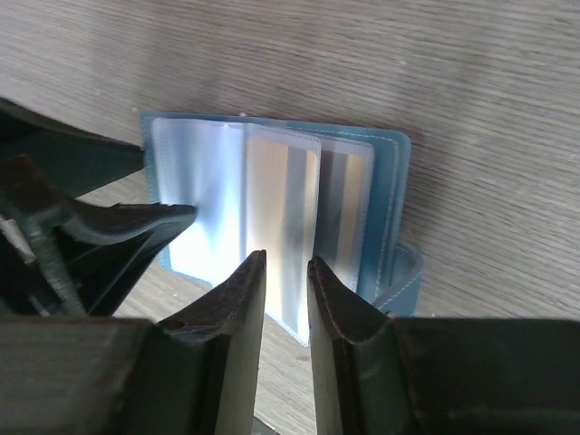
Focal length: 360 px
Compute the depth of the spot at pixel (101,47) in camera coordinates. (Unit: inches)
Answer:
about 8.5 inches
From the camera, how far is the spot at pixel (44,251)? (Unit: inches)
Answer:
about 4.6 inches
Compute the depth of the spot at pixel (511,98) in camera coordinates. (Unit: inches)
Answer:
about 5.0 inches
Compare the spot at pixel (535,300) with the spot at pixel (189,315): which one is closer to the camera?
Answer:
the spot at pixel (189,315)
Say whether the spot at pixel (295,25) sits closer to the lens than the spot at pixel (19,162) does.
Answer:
no
